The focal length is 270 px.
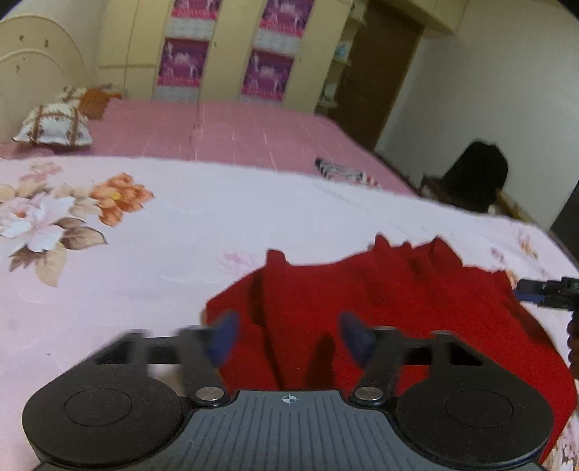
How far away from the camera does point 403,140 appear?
115.77 inches

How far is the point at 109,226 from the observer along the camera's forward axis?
197 millimetres

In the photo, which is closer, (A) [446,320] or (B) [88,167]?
(A) [446,320]

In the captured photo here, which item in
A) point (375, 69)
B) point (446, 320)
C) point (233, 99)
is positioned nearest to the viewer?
point (446, 320)

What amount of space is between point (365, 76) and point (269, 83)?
4.214ft

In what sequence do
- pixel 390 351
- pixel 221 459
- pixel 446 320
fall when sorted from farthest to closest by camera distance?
1. pixel 446 320
2. pixel 390 351
3. pixel 221 459

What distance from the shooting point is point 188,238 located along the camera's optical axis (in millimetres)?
217

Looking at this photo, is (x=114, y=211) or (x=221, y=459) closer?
(x=221, y=459)

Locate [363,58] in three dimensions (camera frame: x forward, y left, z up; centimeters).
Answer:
(239.5, -83.2, 215.7)

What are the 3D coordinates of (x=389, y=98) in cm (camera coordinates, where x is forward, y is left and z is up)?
(282.6, -125.1, 191.2)

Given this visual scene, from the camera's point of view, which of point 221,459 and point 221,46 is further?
point 221,46

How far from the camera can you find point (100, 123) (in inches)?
40.97

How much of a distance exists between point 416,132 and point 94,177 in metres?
3.296

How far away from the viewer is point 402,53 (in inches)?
94.26

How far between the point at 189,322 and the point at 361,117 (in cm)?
337.8

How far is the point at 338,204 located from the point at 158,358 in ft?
0.958

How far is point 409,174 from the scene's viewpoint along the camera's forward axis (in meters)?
2.890

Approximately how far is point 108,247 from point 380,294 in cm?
22.2

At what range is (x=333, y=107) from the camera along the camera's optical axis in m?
2.742

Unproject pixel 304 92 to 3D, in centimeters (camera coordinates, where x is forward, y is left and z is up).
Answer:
(219.1, -13.6, 145.7)

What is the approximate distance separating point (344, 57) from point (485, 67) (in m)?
1.516

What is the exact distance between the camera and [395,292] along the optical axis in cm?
20.7

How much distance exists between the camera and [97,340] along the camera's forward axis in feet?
0.421
